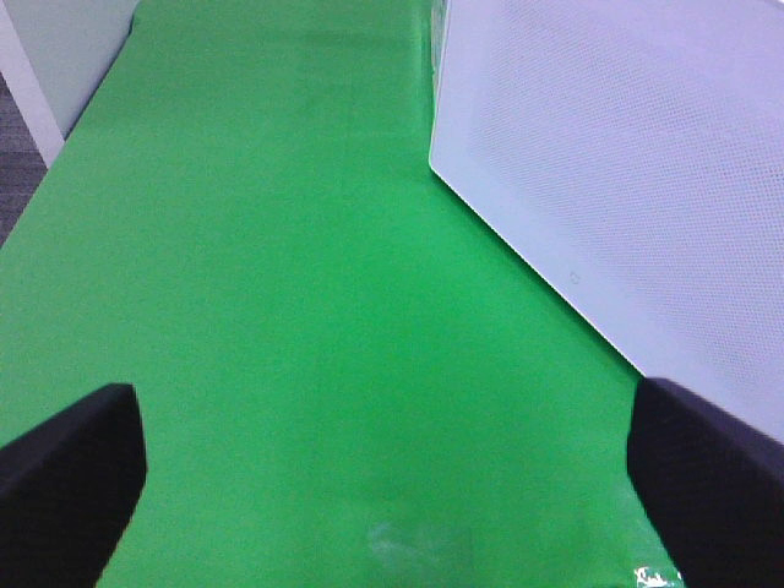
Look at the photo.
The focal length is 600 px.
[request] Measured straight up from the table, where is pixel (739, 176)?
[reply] about 17.5 centimetres
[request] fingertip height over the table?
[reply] about 25.1 centimetres
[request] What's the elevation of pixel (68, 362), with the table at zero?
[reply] about 0.0 centimetres
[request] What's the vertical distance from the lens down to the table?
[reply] about 36.2 centimetres
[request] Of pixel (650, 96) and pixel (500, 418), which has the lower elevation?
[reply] pixel (500, 418)
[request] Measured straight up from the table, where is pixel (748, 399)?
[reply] about 6.0 centimetres
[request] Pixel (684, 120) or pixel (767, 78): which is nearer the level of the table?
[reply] pixel (684, 120)
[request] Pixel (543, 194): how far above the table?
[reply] about 7.8 centimetres
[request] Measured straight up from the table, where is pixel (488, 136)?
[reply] about 8.7 centimetres
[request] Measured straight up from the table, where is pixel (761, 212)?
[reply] about 16.5 centimetres
